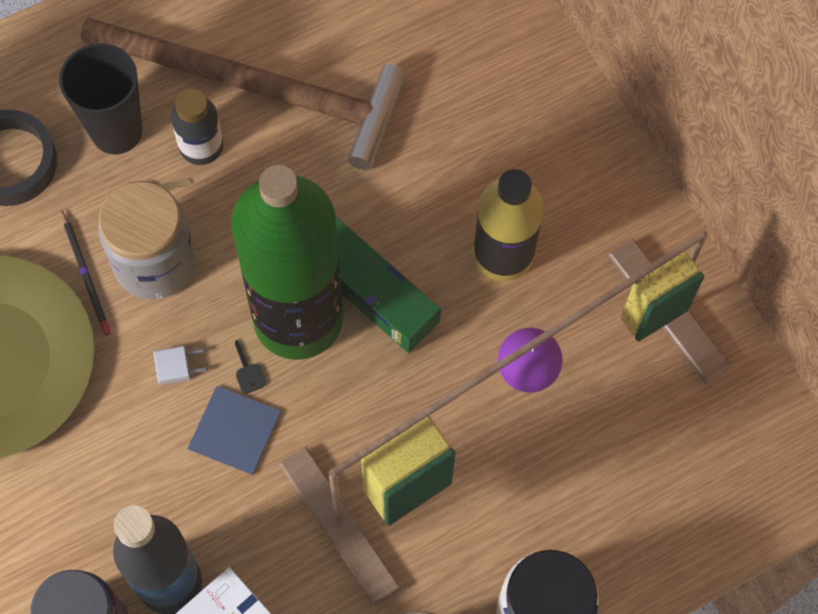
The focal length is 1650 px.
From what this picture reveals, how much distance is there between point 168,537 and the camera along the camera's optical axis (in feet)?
4.47

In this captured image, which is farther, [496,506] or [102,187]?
[102,187]

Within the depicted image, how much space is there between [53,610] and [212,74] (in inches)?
22.69

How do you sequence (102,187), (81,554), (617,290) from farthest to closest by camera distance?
(102,187) → (81,554) → (617,290)

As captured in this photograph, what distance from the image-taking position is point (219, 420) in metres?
1.56

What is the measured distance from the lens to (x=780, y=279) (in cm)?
152.8

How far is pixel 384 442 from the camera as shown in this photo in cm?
136.0

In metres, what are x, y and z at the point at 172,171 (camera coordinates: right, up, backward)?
(-0.238, 0.136, -1.661)

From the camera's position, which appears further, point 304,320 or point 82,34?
point 82,34

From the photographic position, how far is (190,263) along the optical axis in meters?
1.59

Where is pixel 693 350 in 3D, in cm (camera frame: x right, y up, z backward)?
(27.4, -4.2, -158.7)

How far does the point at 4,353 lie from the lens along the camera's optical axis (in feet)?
5.21

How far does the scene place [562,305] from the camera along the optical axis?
5.299ft

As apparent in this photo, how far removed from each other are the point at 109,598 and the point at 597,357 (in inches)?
20.33

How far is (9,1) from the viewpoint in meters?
2.57

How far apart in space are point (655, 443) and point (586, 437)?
0.07 m

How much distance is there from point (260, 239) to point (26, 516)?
0.39 meters
